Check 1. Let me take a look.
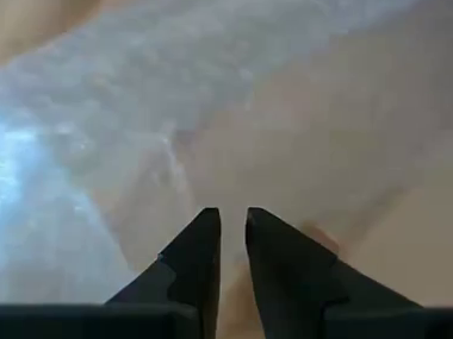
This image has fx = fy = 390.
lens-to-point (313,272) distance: 7 centimetres
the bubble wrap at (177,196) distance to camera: 25 centimetres
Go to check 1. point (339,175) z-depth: 25 centimetres
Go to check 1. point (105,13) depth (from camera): 24 centimetres
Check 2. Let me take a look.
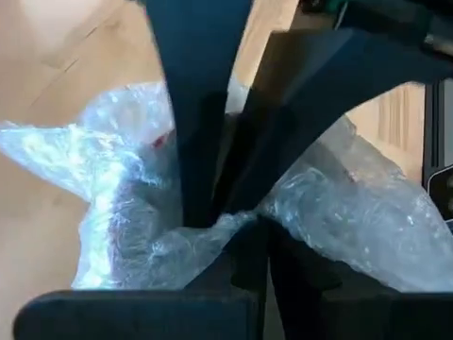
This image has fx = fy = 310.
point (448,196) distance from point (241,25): 19 centimetres
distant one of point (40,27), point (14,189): point (40,27)
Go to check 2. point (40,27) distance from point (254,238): 21 centimetres
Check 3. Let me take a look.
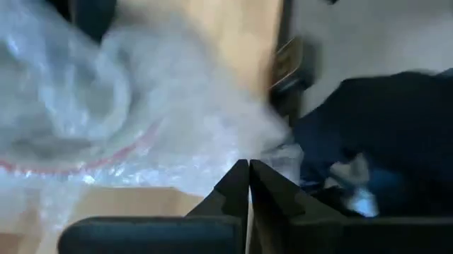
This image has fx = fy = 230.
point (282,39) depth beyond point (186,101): 5 centimetres
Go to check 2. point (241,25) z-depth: 7 centimetres
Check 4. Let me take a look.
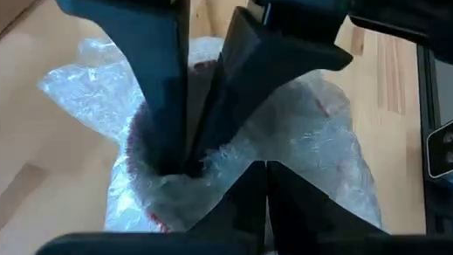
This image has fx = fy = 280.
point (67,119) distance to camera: 22 centimetres
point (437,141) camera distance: 22 centimetres
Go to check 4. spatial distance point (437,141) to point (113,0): 25 centimetres
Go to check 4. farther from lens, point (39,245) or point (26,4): point (26,4)
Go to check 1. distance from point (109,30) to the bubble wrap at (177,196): 12 centimetres
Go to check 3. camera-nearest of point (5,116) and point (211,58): point (5,116)
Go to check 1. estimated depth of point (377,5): 25 centimetres
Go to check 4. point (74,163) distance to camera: 21 centimetres
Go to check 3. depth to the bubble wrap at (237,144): 22 centimetres
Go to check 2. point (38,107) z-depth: 18 centimetres
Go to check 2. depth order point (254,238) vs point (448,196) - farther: point (448,196)
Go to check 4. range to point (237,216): 6 centimetres
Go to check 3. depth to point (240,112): 23 centimetres
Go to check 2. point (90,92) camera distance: 19 centimetres
